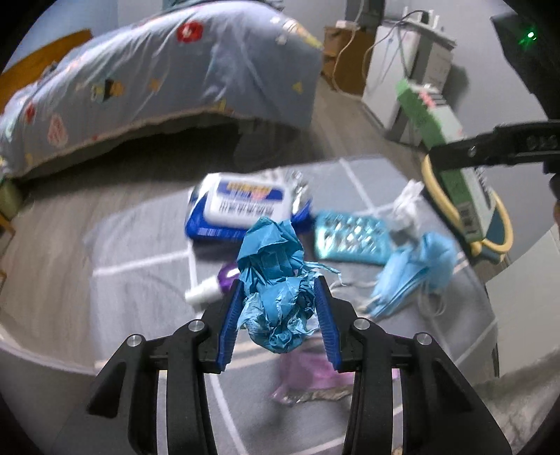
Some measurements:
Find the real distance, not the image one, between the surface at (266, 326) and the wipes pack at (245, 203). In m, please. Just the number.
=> 0.159
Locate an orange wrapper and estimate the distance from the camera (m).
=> orange wrapper not visible
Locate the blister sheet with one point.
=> (350, 238)
